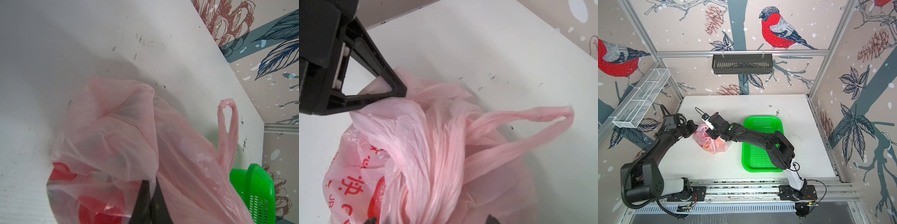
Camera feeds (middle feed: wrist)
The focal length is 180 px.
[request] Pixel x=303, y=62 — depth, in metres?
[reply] approximately 0.091m
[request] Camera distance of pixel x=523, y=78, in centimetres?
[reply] approximately 37.0cm
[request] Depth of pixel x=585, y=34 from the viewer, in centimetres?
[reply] approximately 43.0cm
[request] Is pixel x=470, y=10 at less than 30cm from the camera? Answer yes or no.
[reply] no
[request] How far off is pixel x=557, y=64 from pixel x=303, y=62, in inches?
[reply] approximately 16.9in
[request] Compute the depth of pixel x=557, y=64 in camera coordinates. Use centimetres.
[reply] approximately 39.8cm
